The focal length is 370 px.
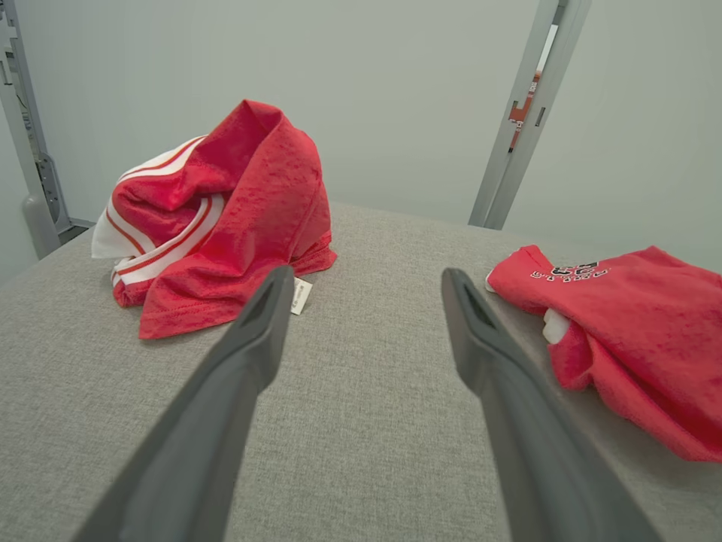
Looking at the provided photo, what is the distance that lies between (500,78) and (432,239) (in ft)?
1.345

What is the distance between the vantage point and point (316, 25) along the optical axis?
2.025 ft

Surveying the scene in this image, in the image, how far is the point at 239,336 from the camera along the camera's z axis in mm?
81

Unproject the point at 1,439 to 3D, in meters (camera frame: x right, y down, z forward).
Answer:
(-0.190, 0.089, 0.183)

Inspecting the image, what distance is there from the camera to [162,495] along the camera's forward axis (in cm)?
5.4

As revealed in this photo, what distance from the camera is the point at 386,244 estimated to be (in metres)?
0.393

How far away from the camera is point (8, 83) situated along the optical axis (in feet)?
1.694

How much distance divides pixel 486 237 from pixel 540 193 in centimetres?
37.7

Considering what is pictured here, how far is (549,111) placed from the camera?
0.662 metres

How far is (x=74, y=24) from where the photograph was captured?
2.088 ft

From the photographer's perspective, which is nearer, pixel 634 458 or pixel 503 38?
pixel 634 458

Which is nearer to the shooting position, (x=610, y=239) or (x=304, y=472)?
(x=304, y=472)

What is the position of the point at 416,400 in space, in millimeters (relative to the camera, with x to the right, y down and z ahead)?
(35, 83, 237)

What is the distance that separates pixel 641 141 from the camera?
0.675 m

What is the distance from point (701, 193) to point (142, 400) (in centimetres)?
97.8

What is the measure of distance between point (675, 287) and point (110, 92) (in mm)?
920

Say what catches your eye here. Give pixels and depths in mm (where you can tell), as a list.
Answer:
- garment (662, 339): 212 mm
- small tag (301, 296)

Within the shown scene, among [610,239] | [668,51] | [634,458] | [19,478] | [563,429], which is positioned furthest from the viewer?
[610,239]
